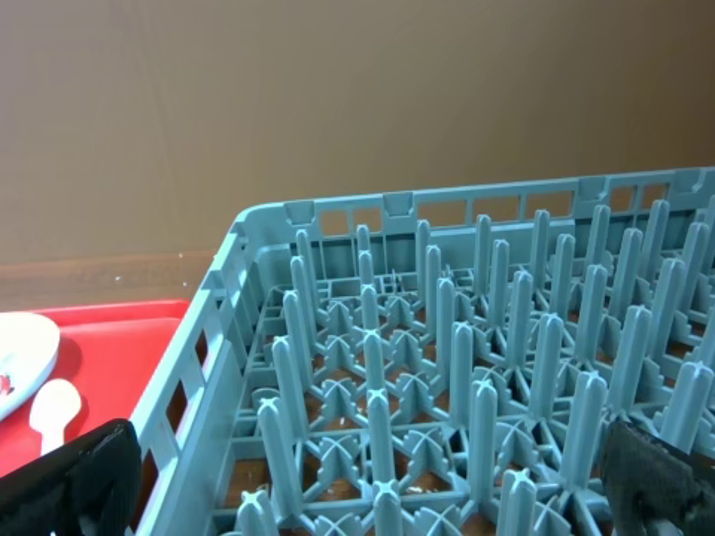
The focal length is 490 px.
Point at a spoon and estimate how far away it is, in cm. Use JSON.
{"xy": [52, 405], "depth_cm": 36.1}
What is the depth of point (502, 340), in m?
0.389
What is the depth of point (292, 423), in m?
0.307
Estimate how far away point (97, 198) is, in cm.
59.2
